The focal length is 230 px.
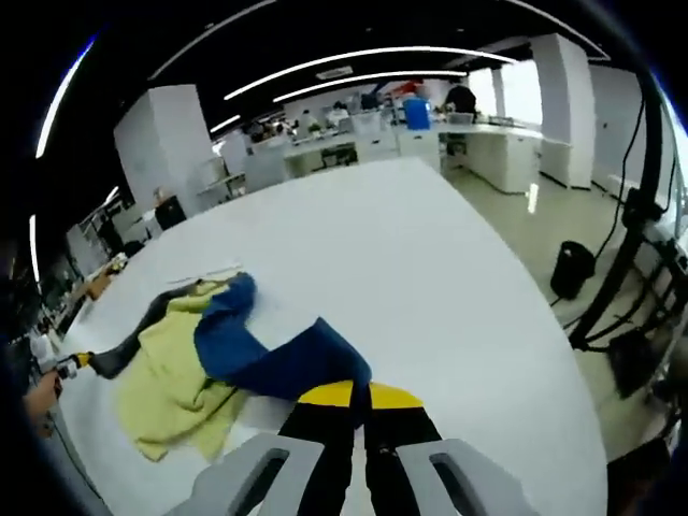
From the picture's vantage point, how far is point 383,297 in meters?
0.273

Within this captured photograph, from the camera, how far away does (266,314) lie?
11.43 inches

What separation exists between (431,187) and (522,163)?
95.00 inches

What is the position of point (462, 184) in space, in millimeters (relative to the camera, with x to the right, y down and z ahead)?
(1367, -1188, 2522)

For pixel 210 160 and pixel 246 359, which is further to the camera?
pixel 210 160

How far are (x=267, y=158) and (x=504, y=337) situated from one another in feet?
6.362

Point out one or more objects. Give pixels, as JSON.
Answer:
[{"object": "black bin", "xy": [570, 269]}, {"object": "dark stand", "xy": [616, 278]}]

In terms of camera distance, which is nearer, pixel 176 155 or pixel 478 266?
pixel 478 266

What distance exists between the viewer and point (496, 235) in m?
0.322

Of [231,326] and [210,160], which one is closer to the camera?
[231,326]

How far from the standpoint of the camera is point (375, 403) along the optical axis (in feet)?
0.278

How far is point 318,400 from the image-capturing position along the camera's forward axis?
0.085 meters

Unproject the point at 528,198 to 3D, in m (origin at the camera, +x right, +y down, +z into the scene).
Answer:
(2.024, -0.926, 2.000)

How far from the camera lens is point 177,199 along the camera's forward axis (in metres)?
2.053

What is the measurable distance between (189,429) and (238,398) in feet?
0.252

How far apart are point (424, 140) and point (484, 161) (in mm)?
1152

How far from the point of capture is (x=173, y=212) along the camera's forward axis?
2007 millimetres

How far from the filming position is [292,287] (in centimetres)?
32.4
